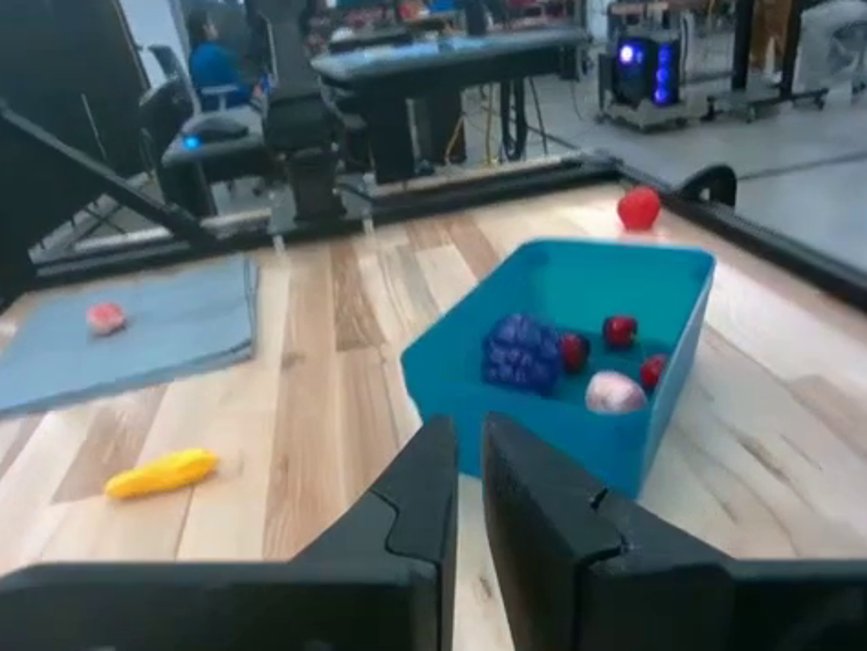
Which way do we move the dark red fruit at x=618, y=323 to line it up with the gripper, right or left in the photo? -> left
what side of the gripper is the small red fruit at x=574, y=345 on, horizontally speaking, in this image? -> right
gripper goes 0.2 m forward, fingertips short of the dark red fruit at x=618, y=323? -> yes
